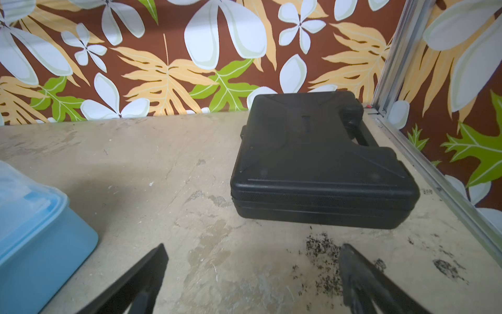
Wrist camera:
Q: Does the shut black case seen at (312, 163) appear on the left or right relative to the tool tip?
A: Going by the photo, right.
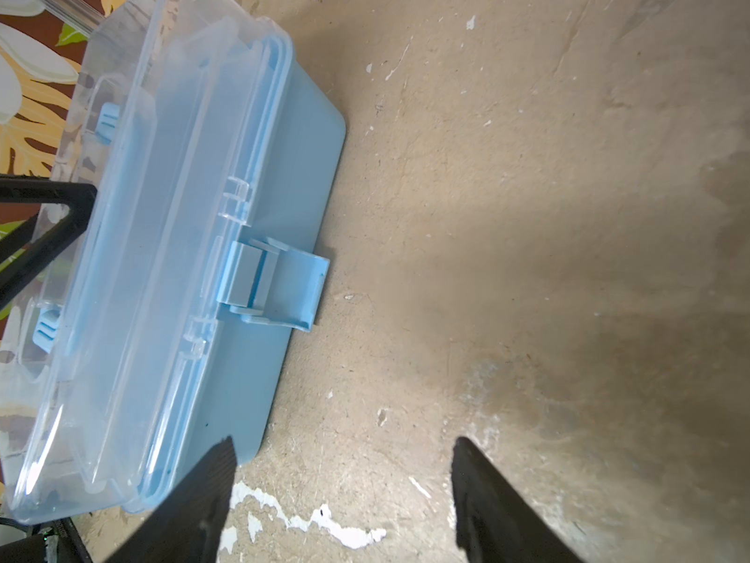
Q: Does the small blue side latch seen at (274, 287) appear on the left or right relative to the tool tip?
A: Going by the photo, left.
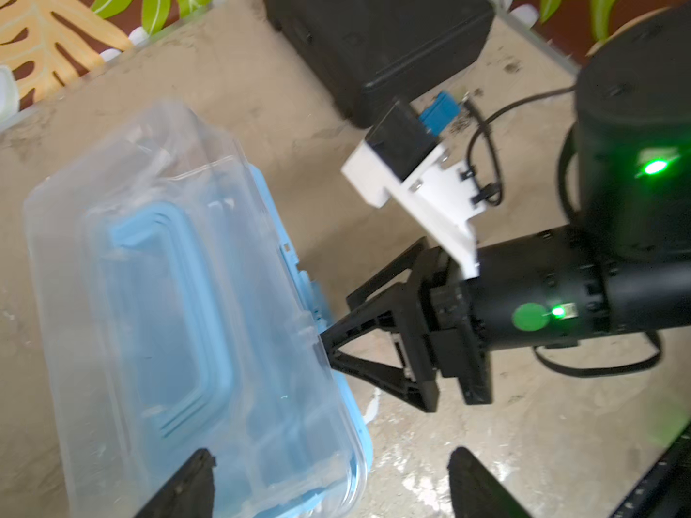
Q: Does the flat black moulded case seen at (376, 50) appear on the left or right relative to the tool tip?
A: Going by the photo, right.
